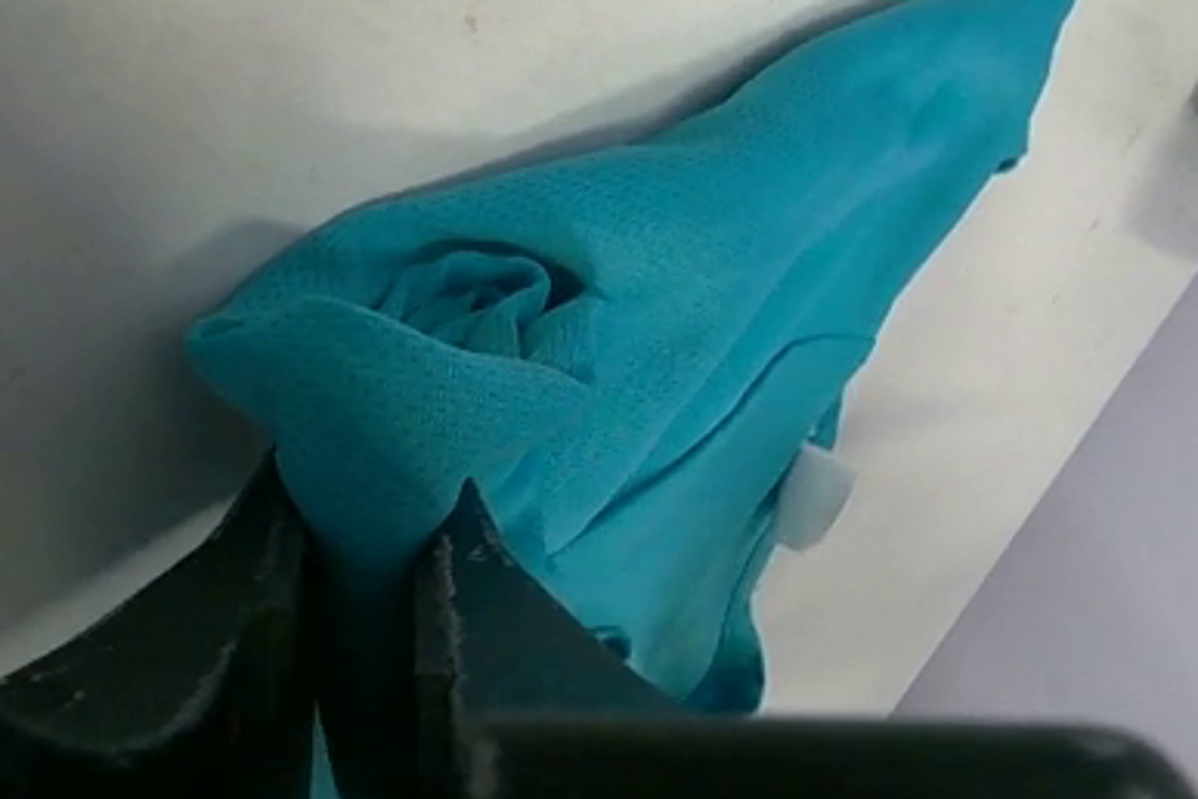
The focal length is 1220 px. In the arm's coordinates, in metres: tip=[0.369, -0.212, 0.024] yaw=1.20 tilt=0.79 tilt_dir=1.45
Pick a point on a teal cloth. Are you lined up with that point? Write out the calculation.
Teal cloth: pixel (608, 336)
Going straight down, the gripper lands at: (308, 421)
Error right in the image ~ 0.040 m
Error up in the image ~ 0.001 m
Image right, in the arm's axes = (cos(yaw), sin(yaw)) = (cos(1.20), sin(1.20)) = (0.362, 0.932)
Image up, in the arm's axes = (-sin(yaw), cos(yaw)) = (-0.932, 0.362)
Move = error right * image right + error up * image up = 0.040 * (0.362, 0.932) + 0.001 * (-0.932, 0.362) = (0.014, 0.038) m
Goal = tip + move = (0.369, -0.212) + (0.014, 0.038) = (0.383, -0.174) m
Distance to move = sqrt(0.014**2 + 0.038**2) = 0.040 m
Lined up (within 0.02 m)? 0.040 >= 0.02, so no
